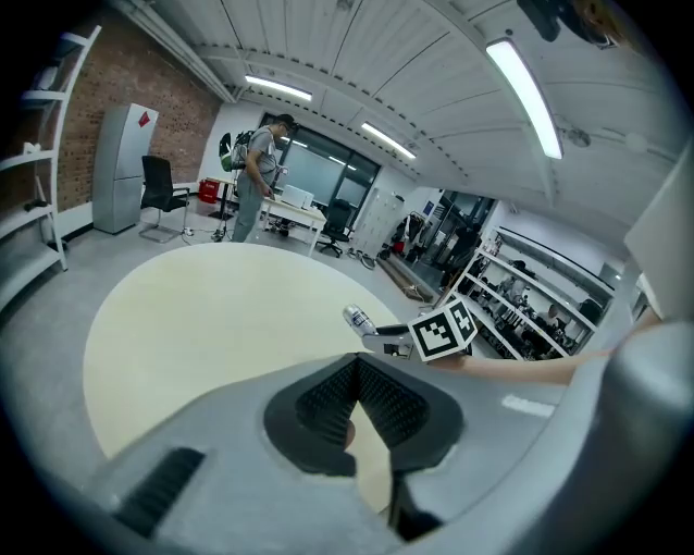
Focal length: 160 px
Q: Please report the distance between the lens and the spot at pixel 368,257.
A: 404 cm
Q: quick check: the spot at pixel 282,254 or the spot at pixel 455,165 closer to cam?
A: The spot at pixel 282,254
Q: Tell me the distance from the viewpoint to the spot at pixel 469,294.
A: 250 cm
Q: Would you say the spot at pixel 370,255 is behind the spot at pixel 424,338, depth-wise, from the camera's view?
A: Yes
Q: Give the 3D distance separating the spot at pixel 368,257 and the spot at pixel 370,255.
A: 90 cm
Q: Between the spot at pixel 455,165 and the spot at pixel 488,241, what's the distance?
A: 181 cm
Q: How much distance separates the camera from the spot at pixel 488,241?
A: 195 cm
